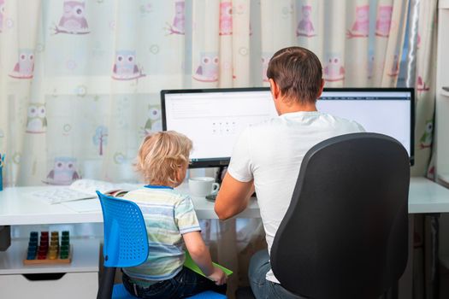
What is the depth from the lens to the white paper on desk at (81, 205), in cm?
434.5
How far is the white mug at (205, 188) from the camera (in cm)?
446.7
